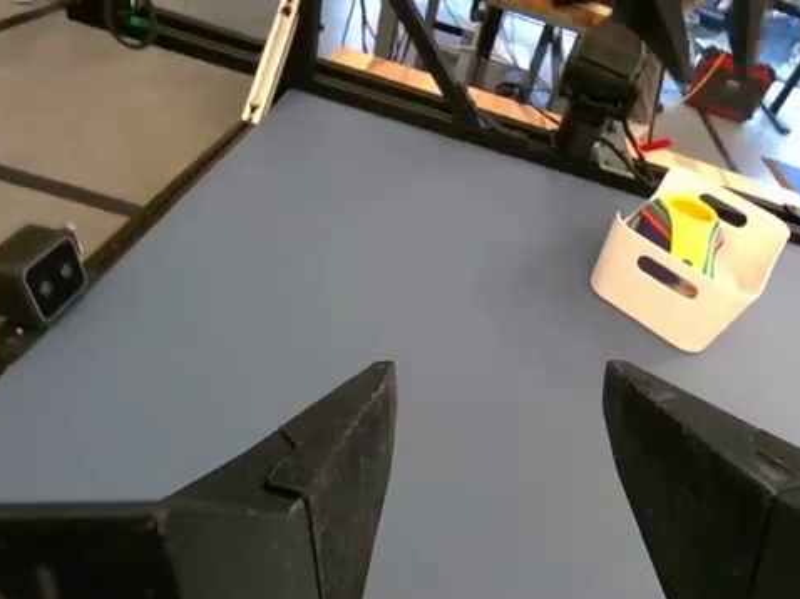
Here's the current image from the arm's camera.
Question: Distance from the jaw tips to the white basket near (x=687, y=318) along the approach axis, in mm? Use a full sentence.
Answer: Counting only the direction the gripper points, the white basket near (x=687, y=318) is ahead of the jaw tips by 344 millimeters.

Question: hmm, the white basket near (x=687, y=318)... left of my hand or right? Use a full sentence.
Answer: Relative to the end effector, the white basket near (x=687, y=318) falls on the right.

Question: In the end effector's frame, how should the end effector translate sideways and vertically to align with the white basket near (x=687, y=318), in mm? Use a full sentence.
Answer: Aligning the claw with the white basket near (x=687, y=318) in gripper coordinates takes 179 millimeters right and 124 millimeters down.

